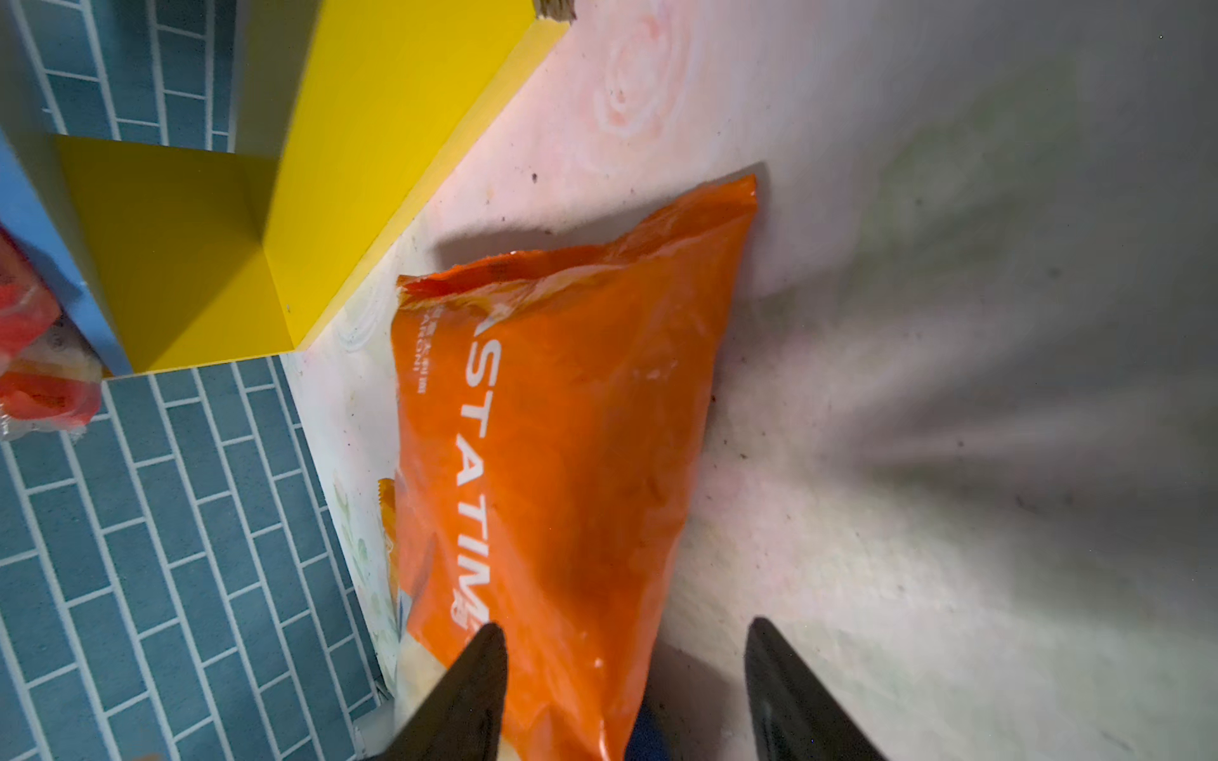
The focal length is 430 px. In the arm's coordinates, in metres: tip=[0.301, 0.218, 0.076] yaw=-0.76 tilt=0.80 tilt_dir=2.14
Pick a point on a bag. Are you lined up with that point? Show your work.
Bag: pixel (556, 350)
Going straight down, the gripper lands at: (751, 521)
Gap right in the picture ≈ -0.032 m
Gap up in the picture ≈ 0.054 m
Picture right, in the arm's axes = (cos(yaw), sin(yaw)) = (cos(-0.76), sin(-0.76)) = (0.725, -0.689)
Picture up, in the arm's axes = (-sin(yaw), cos(yaw)) = (0.689, 0.725)
Move = gap right · picture right + gap up · picture up = -0.032 · (0.725, -0.689) + 0.054 · (0.689, 0.725) = (0.014, 0.061) m
Goal = tip + move = (0.301, 0.218) + (0.014, 0.061) = (0.315, 0.279) m
Distance to move = √(0.014² + 0.061²) = 0.063 m
Lined up (within 0.02 m)? 0.063 ≥ 0.02, so no
